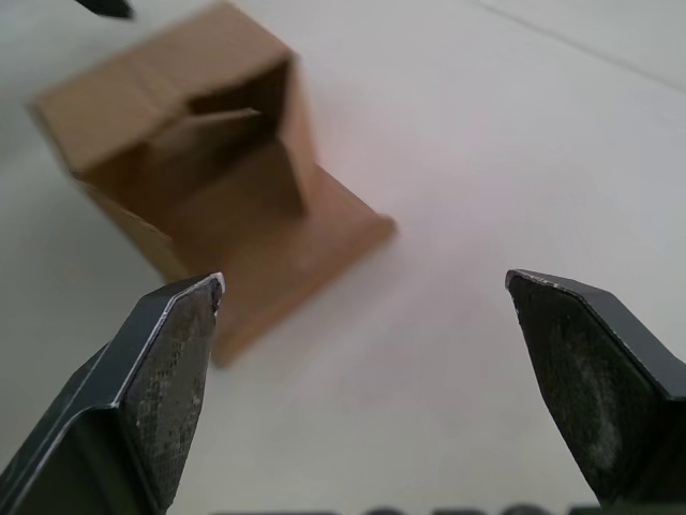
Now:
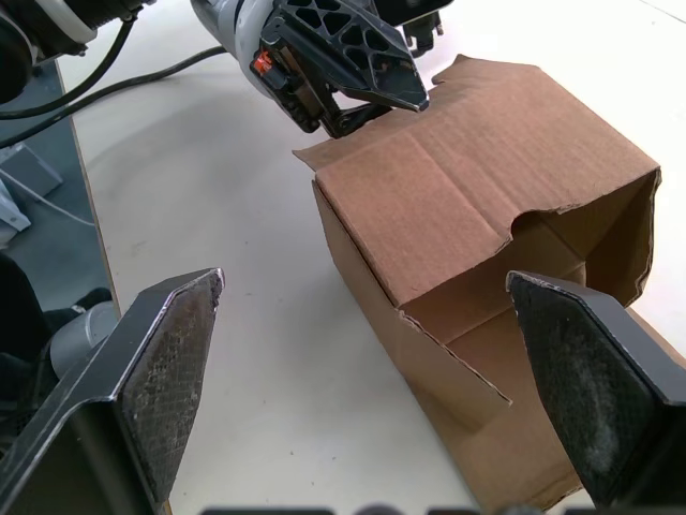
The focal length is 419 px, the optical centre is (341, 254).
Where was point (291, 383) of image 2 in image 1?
hidden
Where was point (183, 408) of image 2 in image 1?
on the gripper
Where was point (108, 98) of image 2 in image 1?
out of view
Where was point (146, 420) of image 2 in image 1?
on the gripper
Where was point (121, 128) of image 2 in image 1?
out of view
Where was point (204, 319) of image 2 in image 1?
on the gripper
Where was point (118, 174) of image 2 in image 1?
out of view
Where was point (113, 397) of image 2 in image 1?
on the gripper
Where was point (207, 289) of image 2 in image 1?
on the gripper
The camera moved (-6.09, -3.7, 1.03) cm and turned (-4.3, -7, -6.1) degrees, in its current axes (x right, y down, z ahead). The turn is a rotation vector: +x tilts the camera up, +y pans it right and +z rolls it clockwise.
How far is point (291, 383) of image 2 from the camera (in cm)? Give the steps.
In image 1: hidden, so can't triangulate
Depth by eye ≈ 19.9 cm
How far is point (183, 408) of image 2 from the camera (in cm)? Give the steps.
In image 1: it moves with the camera, so can't triangulate
Depth by eye ≈ 7.6 cm
